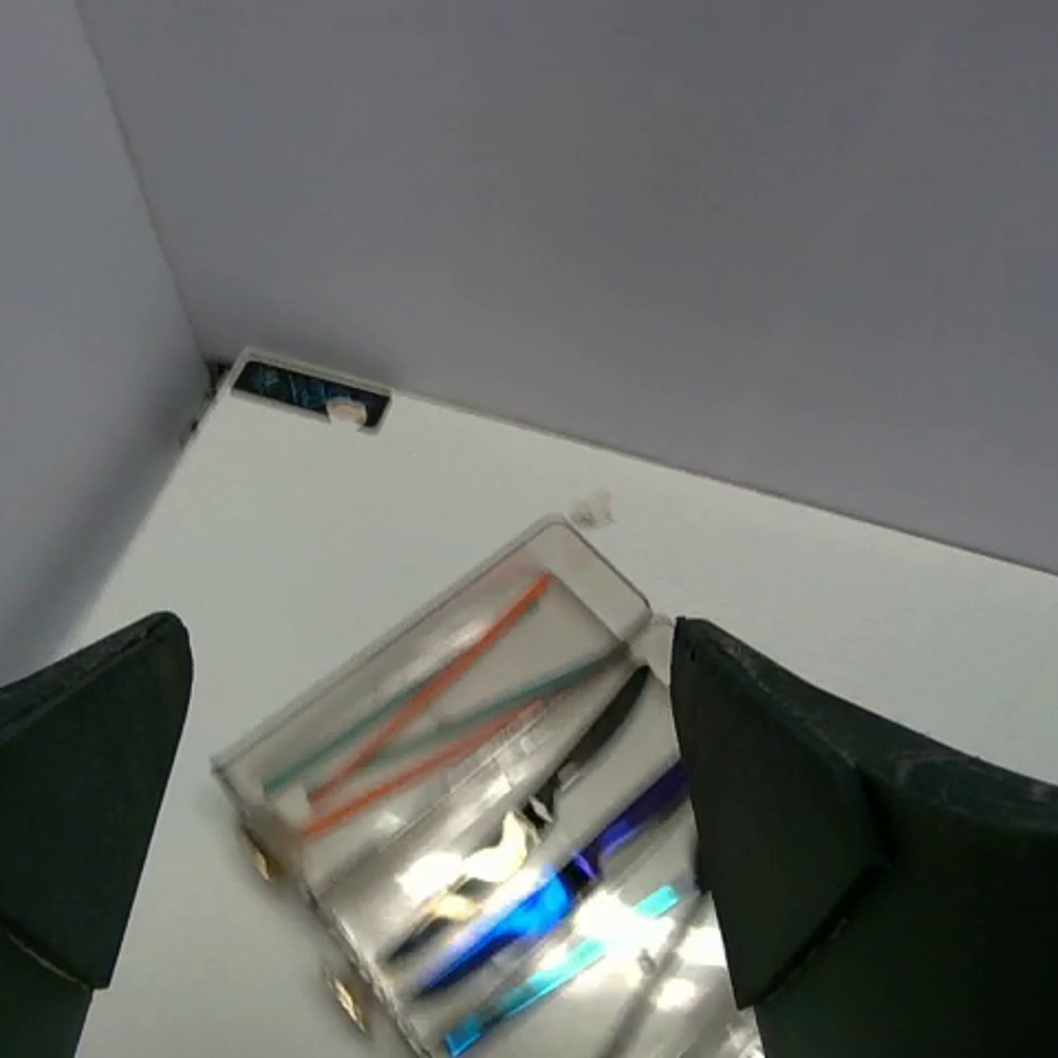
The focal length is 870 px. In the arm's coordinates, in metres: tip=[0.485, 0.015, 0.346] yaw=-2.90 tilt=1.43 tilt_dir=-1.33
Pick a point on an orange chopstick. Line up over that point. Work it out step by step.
Orange chopstick: at (534, 594)
Going straight down, the gripper lands at: (416, 915)
Gap right in the image ≈ 0.065 m
Gap up in the image ≈ 0.179 m
Image right, in the arm's axes = (cos(yaw), sin(yaw)) = (cos(-2.90), sin(-2.90)) = (-0.971, -0.239)
Image up, in the arm's axes = (-sin(yaw), cos(yaw)) = (0.239, -0.971)
Move = gap right × image right + gap up × image up = 0.065 × (-0.971, -0.239) + 0.179 × (0.239, -0.971) = (-0.020, -0.189) m
Target = tip + move = (0.485, 0.015) + (-0.020, -0.189) = (0.465, -0.174) m
Distance to move = √((-0.020)² + (-0.189)²) = 0.190 m
Already lined up (within 0.02 m)? 0.190 ≥ 0.02, so no
